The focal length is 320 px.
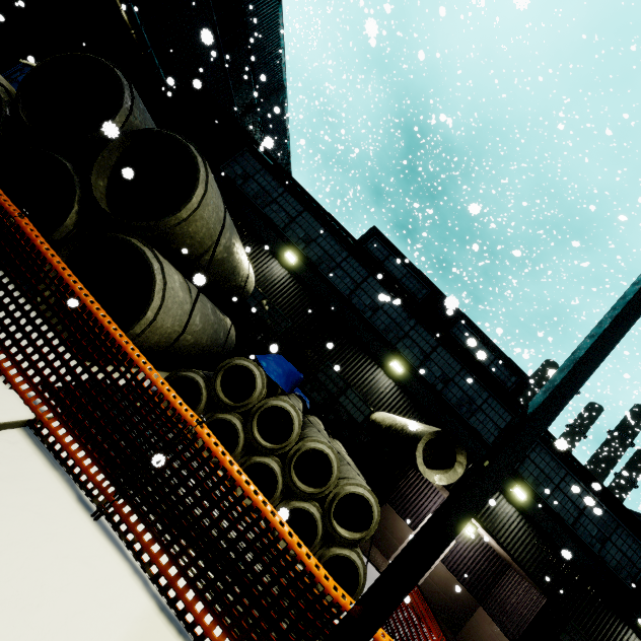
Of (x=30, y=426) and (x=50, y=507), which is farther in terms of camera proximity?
(x=30, y=426)

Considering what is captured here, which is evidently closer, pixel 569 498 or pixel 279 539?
pixel 279 539

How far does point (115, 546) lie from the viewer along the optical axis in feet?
9.78

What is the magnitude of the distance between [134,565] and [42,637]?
3.29 ft

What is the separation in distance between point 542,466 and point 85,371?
14637 millimetres

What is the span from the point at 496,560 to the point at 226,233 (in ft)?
52.1

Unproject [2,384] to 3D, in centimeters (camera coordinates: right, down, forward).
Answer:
(-305, 62, 312)

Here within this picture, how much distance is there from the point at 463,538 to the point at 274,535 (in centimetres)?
1102

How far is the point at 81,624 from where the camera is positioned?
89.2 inches

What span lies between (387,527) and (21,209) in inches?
596

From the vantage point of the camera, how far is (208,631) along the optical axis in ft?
9.23

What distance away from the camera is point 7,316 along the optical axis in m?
3.34

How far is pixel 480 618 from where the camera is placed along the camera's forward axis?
40.3 feet

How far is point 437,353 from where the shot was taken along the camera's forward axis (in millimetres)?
12714

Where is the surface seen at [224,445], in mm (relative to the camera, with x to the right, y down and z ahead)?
(-2168, 2838, 7355)

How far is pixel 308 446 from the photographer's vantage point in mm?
6189

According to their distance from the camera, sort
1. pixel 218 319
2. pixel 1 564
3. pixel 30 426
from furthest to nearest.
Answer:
pixel 218 319, pixel 30 426, pixel 1 564

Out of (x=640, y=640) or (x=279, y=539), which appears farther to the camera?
(x=640, y=640)

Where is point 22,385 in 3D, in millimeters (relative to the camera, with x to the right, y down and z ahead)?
(-3060, 673, 3347)

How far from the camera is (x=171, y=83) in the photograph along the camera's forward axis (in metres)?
7.98

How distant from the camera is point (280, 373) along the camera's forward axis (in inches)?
282

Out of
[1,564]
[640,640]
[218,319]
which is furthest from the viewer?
[640,640]

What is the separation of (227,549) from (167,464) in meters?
0.97
